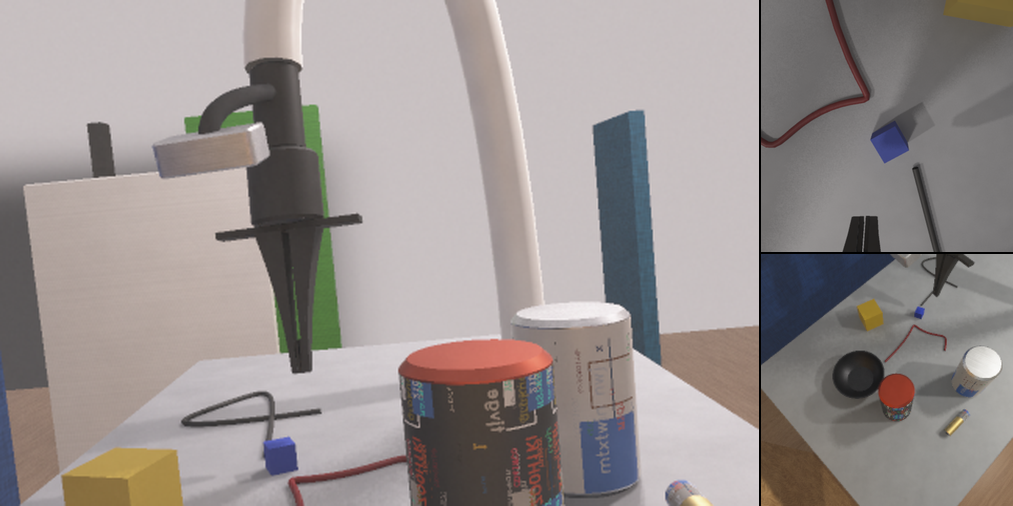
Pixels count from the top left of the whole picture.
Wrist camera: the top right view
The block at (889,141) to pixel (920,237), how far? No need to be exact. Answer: About 0.09 meters
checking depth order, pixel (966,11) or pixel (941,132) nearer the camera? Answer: Pixel (966,11)
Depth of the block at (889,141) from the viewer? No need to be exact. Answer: About 0.21 meters
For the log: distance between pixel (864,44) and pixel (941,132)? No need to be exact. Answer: About 0.09 meters
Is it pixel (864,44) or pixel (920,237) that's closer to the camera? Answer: Pixel (864,44)
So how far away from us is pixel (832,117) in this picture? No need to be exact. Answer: About 0.22 meters
